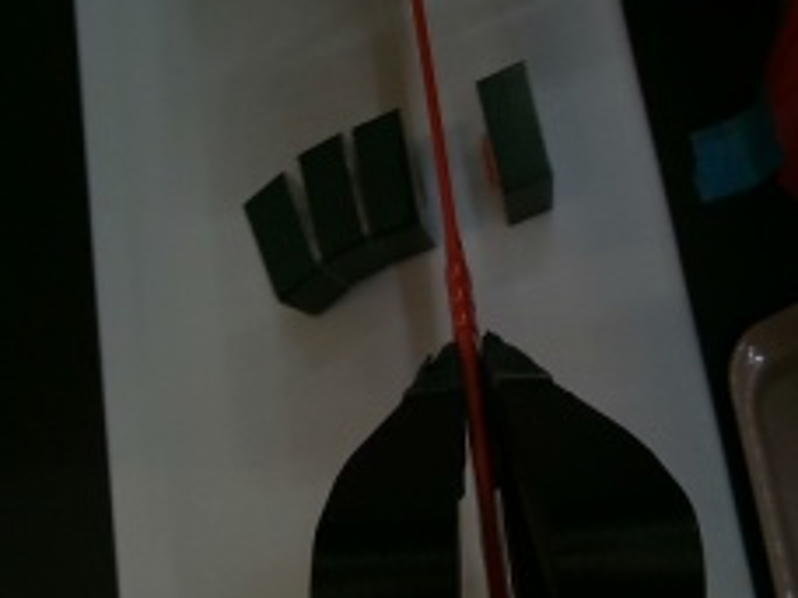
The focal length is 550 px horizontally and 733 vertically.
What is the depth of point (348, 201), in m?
0.22
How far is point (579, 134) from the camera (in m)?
0.25
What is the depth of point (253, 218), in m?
0.23
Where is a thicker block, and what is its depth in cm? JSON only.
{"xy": [397, 229], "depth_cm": 21.7}
